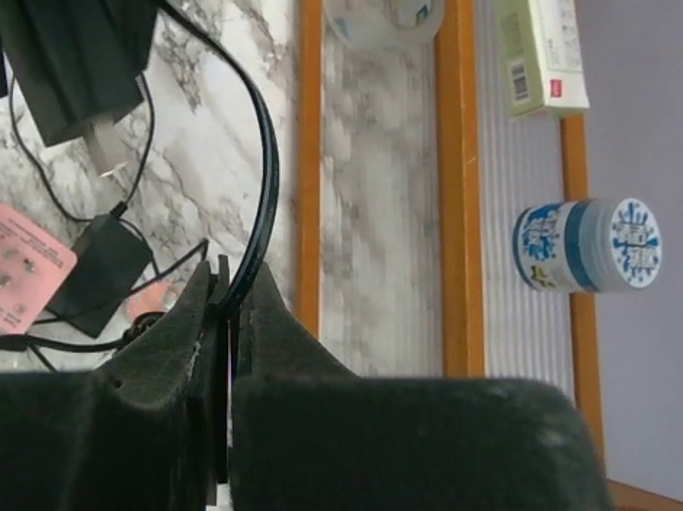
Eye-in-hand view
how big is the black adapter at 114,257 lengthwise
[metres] 0.070 metres
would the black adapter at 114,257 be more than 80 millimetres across no
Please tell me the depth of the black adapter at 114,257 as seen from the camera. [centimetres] 38.0 centimetres
